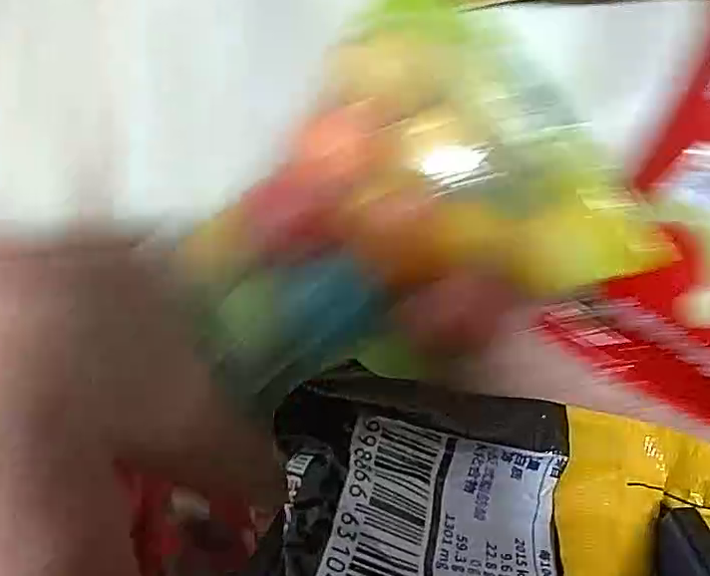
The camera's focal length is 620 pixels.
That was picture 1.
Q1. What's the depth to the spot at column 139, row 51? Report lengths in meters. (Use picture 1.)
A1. 0.194 metres.

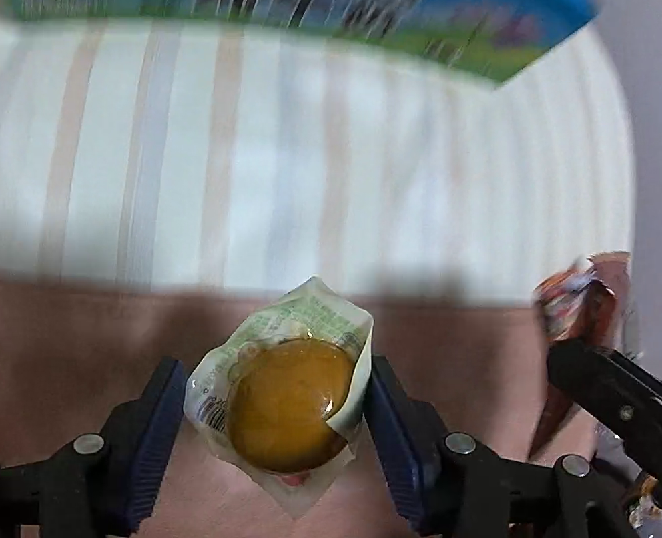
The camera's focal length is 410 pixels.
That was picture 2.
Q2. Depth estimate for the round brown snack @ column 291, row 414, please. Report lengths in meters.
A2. Somewhere near 0.104 metres.

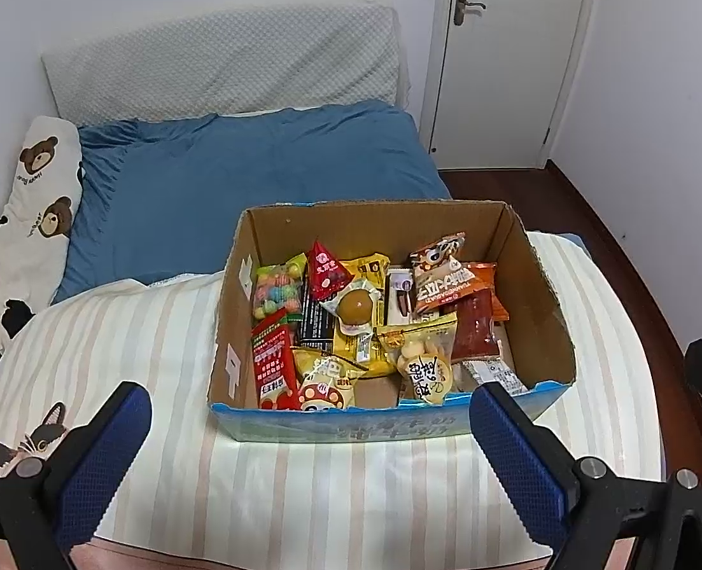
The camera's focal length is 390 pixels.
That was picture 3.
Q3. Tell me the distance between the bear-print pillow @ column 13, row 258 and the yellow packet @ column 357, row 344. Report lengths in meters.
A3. 1.063 metres

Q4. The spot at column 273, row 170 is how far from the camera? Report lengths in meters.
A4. About 1.222 metres.

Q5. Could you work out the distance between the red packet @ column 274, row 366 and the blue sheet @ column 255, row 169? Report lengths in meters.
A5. Roughly 0.967 metres.

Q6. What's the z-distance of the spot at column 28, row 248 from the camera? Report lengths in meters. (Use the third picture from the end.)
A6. Roughly 0.191 metres from the viewpoint.

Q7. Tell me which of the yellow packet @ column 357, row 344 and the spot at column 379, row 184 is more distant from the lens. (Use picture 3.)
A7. The spot at column 379, row 184 is further away.

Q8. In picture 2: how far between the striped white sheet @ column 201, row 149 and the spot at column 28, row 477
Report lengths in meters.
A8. Somewhere around 0.180 metres.

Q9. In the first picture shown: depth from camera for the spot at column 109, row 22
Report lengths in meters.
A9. It's 0.196 metres away.

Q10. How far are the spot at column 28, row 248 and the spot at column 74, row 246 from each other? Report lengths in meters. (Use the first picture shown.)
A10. My estimate is 0.021 metres.

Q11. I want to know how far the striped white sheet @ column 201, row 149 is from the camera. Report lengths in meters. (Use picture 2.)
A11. Roughly 0.204 metres from the viewpoint.

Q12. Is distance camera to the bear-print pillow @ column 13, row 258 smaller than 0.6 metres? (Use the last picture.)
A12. No.

